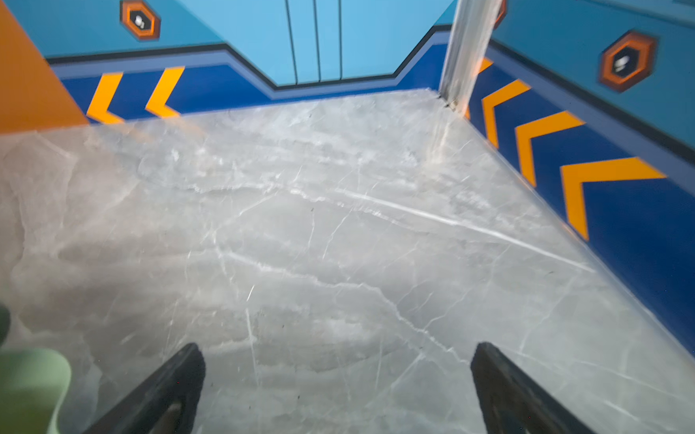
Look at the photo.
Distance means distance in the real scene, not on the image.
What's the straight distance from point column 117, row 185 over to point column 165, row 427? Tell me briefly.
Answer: ~12.0 inches
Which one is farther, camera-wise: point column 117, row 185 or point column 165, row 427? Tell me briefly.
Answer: Farther: point column 117, row 185
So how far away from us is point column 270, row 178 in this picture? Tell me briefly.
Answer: Looks like 11.6 inches.
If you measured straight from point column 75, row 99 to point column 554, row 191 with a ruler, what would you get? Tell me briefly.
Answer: Roughly 25.9 inches in a straight line.
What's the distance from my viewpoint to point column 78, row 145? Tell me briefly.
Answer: Around 13.3 inches.
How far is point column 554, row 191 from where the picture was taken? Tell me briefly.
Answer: 12.9 inches.
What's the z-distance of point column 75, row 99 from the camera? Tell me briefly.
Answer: 14.5 inches or so.
